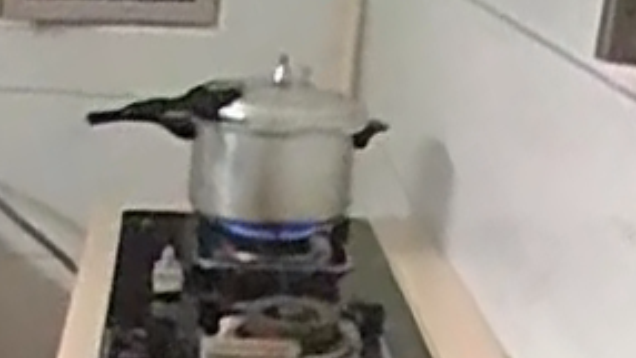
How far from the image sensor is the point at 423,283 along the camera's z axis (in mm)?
2037

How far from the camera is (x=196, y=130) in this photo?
188.3cm

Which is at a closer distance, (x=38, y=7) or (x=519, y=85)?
(x=519, y=85)

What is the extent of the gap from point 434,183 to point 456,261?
0.253m

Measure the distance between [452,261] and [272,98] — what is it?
0.340 m

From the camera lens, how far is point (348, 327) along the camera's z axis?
1.721 m

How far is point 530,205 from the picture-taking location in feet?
6.188

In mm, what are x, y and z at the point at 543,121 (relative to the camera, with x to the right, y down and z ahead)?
(311, -80, 1927)

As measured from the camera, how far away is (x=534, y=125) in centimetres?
195.3

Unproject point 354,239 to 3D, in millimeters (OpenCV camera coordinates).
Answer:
(54, 89, 2076)

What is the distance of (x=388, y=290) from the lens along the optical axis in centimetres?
175.5

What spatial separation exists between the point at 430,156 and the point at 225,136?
0.439 m

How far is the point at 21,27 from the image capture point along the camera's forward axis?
285.5 cm

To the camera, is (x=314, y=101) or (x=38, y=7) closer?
(x=314, y=101)

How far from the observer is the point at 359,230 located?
82.52 inches

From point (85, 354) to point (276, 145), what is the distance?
1.394 feet

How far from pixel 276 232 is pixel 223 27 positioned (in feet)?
3.299

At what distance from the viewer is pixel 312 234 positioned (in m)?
2.050

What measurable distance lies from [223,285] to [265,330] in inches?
13.82

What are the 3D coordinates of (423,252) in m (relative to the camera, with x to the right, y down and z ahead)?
(0.161, 0.112, 2.129)
